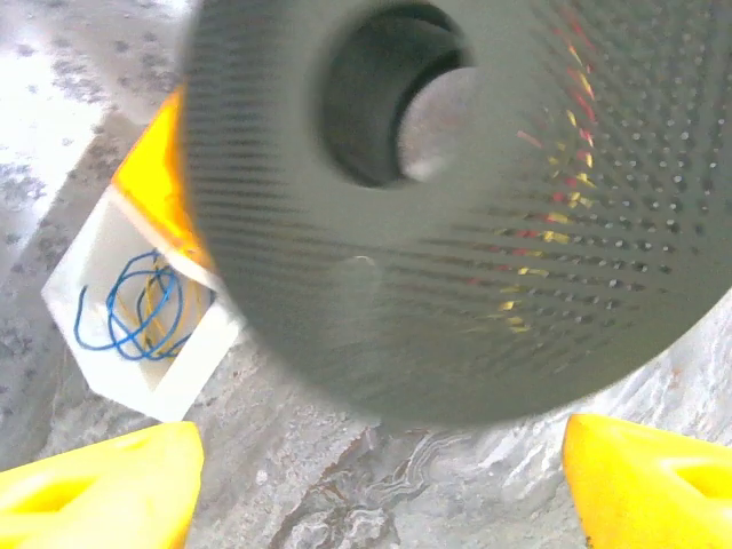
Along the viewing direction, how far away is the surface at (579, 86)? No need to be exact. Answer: About 10 cm.
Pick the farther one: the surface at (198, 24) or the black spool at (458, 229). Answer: The surface at (198, 24).
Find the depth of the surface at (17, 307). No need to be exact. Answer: About 49 cm.
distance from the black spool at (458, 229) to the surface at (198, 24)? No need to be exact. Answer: About 13 cm.
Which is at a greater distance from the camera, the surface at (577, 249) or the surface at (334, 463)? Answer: The surface at (334, 463).
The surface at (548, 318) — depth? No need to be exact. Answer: About 11 cm.
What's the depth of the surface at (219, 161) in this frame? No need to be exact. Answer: About 16 cm.
